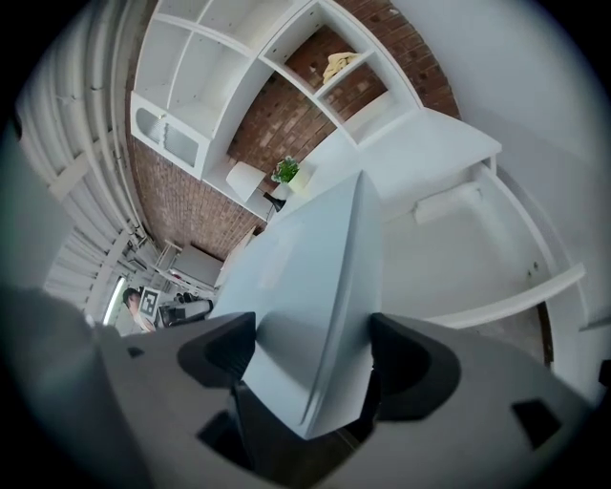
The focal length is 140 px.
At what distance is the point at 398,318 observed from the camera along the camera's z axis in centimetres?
6.5

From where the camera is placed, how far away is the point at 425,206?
0.256m

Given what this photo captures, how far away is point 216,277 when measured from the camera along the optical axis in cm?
224.1

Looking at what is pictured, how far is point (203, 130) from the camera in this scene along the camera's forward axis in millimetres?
479

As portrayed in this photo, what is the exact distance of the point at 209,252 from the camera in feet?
7.688

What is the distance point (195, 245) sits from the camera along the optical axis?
2.232 metres

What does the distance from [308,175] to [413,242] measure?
2.142 feet

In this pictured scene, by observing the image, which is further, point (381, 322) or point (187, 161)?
point (187, 161)

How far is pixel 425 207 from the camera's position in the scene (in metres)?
0.255

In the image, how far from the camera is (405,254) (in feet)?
0.830

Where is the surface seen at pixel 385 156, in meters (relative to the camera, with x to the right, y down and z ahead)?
(0.206, -0.243, 0.342)

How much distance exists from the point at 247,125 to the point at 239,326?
1045 mm

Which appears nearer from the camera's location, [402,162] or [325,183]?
[402,162]

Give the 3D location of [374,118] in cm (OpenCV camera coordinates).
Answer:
(28.6, -56.2, 50.2)

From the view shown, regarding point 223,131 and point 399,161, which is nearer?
point 399,161

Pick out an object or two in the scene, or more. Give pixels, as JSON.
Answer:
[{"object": "slanted slab", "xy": [306, 278]}]

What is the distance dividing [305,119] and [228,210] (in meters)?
1.144

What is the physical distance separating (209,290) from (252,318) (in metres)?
2.983
